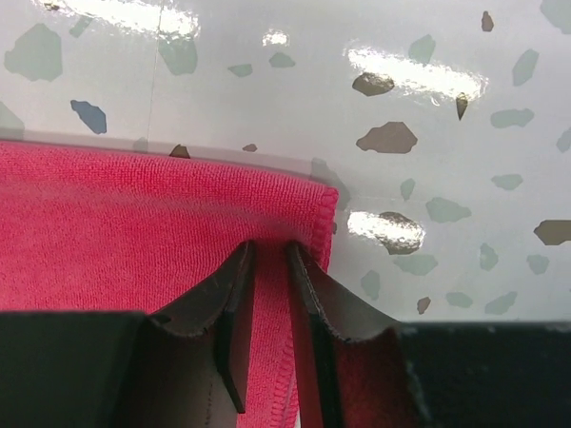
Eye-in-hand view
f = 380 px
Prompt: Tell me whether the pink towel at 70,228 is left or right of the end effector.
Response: left

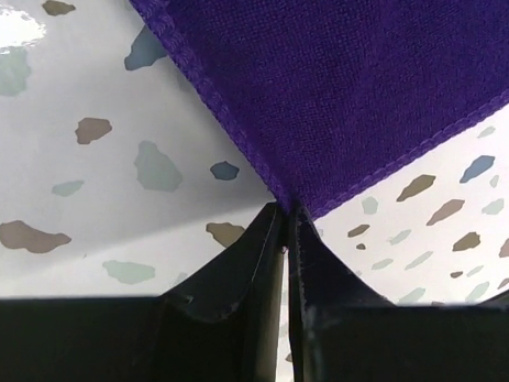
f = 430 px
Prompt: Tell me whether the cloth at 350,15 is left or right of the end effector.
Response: right

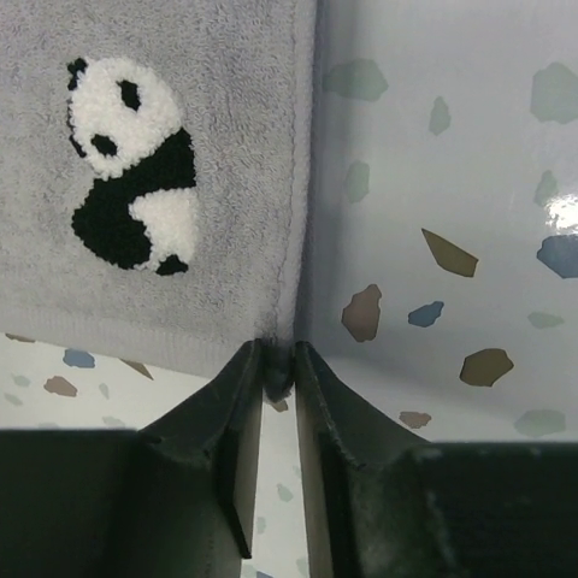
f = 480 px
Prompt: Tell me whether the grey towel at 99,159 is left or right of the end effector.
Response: left

